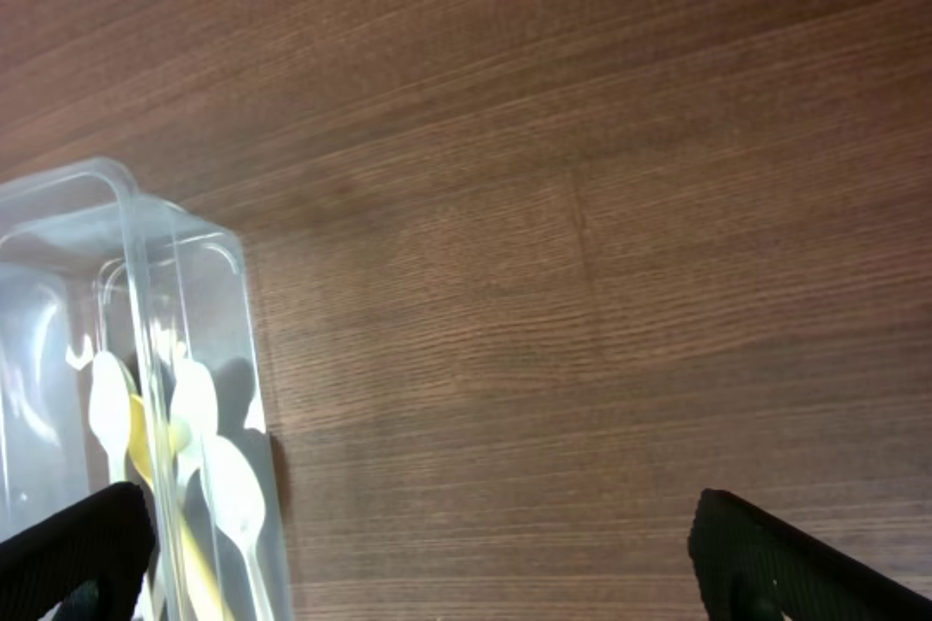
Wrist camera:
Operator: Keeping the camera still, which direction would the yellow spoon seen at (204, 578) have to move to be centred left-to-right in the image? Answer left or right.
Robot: right
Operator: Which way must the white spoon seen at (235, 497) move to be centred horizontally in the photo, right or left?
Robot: right
